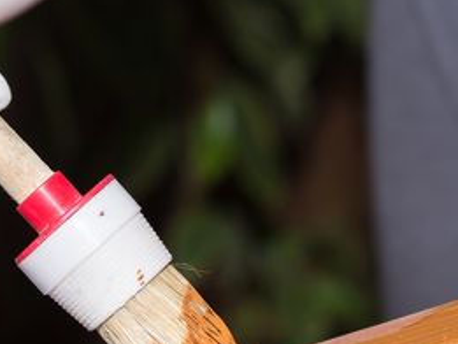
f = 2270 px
A gripper closing on the white plastic ferrule at (97,255) needs an opening of about 4.0 cm.
From the look of it, the paintbrush at (95,253) is 73.9 cm from the camera.
The scene depth at the white plastic ferrule at (97,255) is 73.9 cm.
